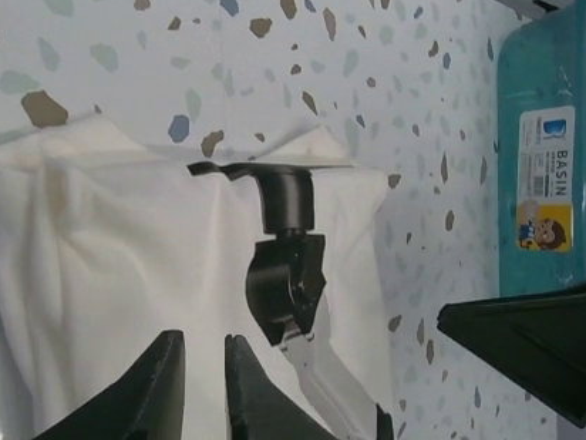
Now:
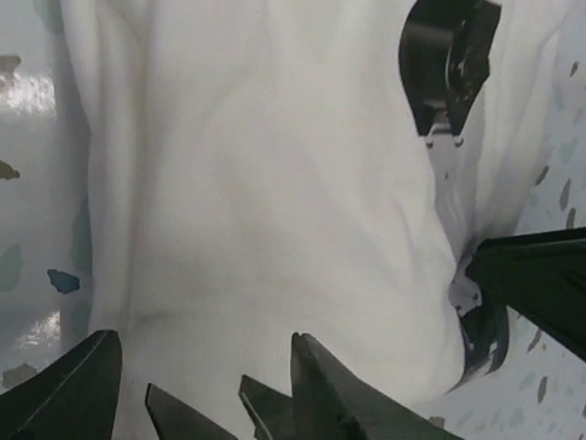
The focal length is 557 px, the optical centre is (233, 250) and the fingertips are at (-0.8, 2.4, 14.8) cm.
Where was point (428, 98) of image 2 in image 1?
[276, 317]
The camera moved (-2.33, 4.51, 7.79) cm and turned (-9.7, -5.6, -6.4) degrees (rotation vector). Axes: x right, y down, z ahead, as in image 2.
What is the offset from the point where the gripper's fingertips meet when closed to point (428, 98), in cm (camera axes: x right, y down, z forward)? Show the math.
Match in image 1: (276, 317)
Lens distortion: small
Corrected for the turn = (276, 317) rotated by (9.7, 5.6, 6.4) degrees = (328, 230)
Shift in y = 230 - 98 = 132 px
Pixels from centre = 230 - 250 = -20 px
Depth = (focal length * move down - pixels from centre * move ahead) / shift = (557 * 4.51 - (-20) * 7.79) / 132 = (2512.07 - (-155.8)) / 132 = 2667.87 / 132 = 20.2 cm
Right of the camera = (x - centre x) * depth / focal length = (428 - 233) * 20.2 / 557 = 7.1 cm
Down from the camera = (y - centre y) * depth / focal length = (98 - 250) * 20.2 / 557 = -5.5 cm
Offset = (right, down, depth) - fingertips = (7.1, -5.5, 20.2) - (-0.8, 2.4, 14.8) = (7.9, -7.9, 5.4) cm
Between the fingers? no
